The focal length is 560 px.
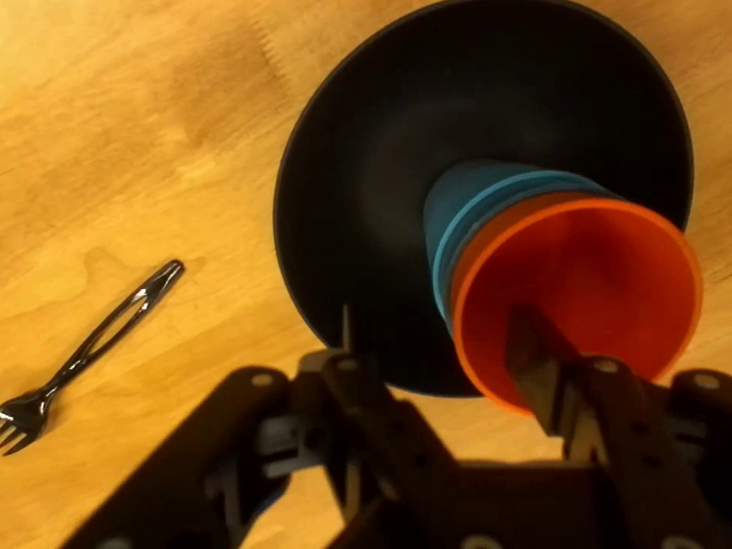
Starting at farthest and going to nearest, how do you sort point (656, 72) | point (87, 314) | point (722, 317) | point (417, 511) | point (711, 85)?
point (722, 317) > point (87, 314) > point (711, 85) > point (656, 72) > point (417, 511)

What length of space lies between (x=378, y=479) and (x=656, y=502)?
38mm

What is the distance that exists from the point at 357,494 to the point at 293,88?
0.214 m

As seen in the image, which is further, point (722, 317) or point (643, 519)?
point (722, 317)

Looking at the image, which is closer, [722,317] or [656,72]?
[656,72]

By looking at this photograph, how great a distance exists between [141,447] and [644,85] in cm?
33.0

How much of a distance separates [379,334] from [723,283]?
0.201 m

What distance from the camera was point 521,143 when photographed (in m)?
0.283

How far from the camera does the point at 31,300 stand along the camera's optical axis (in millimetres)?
302

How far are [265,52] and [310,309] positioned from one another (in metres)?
0.123

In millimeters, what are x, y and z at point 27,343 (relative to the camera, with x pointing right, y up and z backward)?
(-194, -40, -311)

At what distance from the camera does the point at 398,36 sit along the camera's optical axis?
0.210 metres

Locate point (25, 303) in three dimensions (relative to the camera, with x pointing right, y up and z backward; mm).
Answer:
(-189, -16, -302)

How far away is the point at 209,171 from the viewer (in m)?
0.281

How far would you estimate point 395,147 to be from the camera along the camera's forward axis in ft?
0.918

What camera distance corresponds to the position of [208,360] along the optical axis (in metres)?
0.322

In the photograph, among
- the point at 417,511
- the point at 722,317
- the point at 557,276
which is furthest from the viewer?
the point at 722,317

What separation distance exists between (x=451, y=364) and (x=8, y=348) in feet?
0.820

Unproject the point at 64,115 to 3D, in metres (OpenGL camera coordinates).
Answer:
(-0.147, 0.078, -0.266)

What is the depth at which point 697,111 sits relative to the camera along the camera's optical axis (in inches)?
11.28

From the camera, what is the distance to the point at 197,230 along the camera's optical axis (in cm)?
29.2

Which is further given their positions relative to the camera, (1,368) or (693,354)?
(693,354)

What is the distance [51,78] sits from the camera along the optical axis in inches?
10.20
